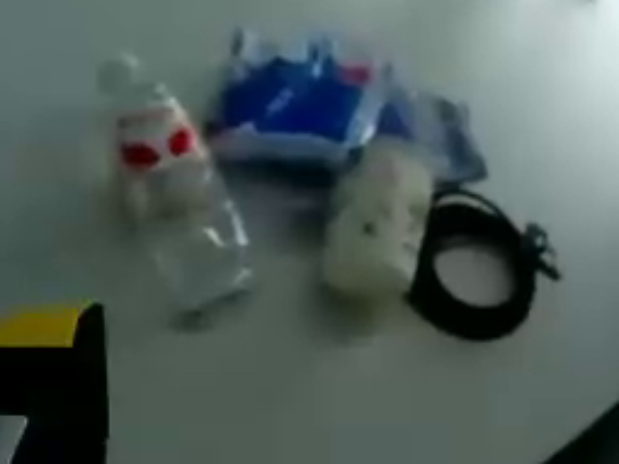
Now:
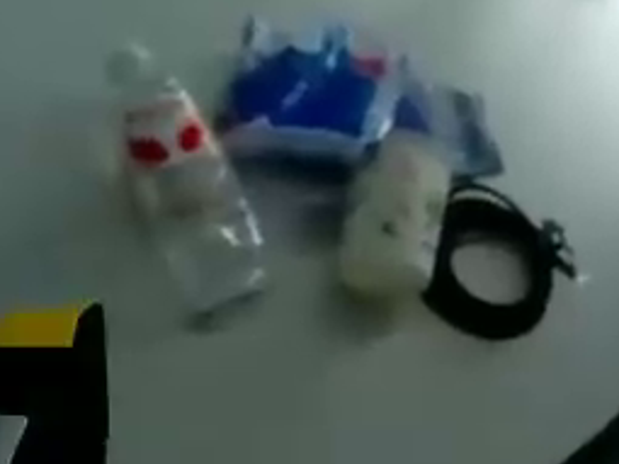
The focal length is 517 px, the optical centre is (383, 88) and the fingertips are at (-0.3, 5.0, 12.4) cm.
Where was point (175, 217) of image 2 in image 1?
[163, 219]
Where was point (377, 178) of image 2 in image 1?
[360, 182]
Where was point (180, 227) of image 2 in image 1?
[168, 229]
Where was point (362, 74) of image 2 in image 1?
[347, 82]
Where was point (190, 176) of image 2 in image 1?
[177, 179]
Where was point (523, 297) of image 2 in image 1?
[506, 299]
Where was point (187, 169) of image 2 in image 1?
[174, 173]
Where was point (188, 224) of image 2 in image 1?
[175, 226]
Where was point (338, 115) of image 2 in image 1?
[323, 121]
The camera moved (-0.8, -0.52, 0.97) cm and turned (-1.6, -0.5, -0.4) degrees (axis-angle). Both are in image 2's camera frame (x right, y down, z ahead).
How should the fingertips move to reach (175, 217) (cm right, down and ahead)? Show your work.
Same point in image 1: (163, 219)
Lens distortion: large, but it mostly cancels out here
With the camera's turn undone = (163, 219) rotated by (1.6, 0.5, 0.4) degrees = (169, 202)
Shift in y = 202 - 217 = -15 px
Pixels from centre = 202 - 88 = 114 px
Depth = (focal length * move down - pixels from centre * move ahead) / shift = (517 * (-0.52) - 114 * 0.97) / (-15) = (-268.84 - 110.58) / (-15) = -379.42 / (-15) = 25.3 cm
Right of the camera ~ -11.0 cm
Down from the camera ~ 6.8 cm
Offset = (right, down, depth) - fingertips = (-11.0, 6.8, 25.3) - (-0.3, 5.0, 12.4) = (-10.7, 1.8, 12.9) cm
Would the fingertips close on that exact spot? no
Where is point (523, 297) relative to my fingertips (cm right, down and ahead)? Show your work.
Same point in image 1: (506, 299)
Lens distortion: too large to triangulate
Estimated depth ~ 32.7 cm
Right of the camera ~ 9.6 cm
Down from the camera ~ 14.4 cm
Offset = (right, down, depth) - fingertips = (9.6, 14.4, 32.7) - (-0.3, 5.0, 12.4) = (9.9, 9.4, 20.3) cm
Would the fingertips close on that exact spot? no
